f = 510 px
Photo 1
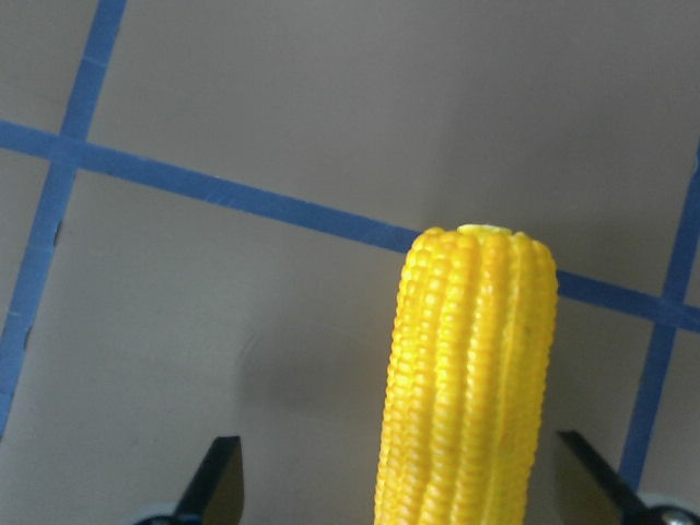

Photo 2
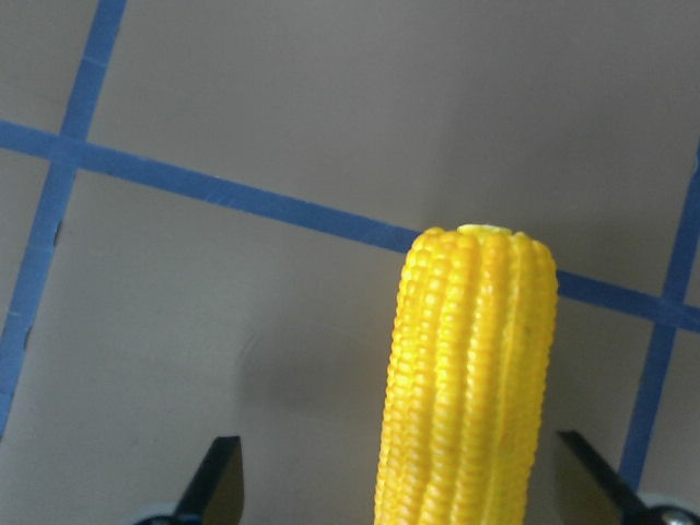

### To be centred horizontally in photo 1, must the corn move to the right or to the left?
left

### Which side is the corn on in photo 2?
right

